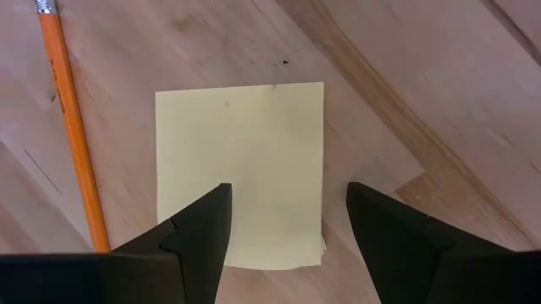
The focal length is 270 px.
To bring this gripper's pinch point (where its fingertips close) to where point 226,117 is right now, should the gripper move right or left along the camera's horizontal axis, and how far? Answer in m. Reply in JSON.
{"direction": "left", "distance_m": 0.029}

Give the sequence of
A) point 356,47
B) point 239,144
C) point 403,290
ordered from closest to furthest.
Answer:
1. point 403,290
2. point 356,47
3. point 239,144

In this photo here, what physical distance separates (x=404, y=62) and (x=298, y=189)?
2.45 inches

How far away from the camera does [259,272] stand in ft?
0.445

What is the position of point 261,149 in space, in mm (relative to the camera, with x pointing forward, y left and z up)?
(118, 3, 0)

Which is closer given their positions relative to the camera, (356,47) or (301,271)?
(356,47)

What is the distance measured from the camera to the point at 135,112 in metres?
0.134

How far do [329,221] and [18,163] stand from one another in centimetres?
19.4

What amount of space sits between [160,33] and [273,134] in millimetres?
66

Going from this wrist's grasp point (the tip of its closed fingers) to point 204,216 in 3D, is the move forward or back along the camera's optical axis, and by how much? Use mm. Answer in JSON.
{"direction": "back", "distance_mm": 35}

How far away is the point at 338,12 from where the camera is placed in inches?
3.76

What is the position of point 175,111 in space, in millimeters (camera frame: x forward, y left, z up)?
(127, 43, 18)

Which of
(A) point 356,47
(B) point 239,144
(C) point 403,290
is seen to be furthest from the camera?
(B) point 239,144

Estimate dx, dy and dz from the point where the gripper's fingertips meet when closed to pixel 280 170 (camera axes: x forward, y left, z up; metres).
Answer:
(0.009, 0.006, 0.010)

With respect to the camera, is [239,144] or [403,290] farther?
[239,144]

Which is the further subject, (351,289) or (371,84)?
(351,289)

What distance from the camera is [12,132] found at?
0.166 m

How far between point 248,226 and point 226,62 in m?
0.075

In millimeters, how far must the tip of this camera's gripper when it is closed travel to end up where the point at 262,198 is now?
20

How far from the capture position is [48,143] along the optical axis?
0.159 meters

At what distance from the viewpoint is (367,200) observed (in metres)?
0.089

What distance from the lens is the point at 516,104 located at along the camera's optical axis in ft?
0.282

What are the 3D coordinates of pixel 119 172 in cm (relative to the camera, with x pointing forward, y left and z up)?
(14.7, 8.0, -1.2)

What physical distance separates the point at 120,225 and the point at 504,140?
0.183 metres

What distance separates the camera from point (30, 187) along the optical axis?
0.175 meters

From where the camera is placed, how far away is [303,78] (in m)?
0.105

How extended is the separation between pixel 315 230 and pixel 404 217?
0.051 m
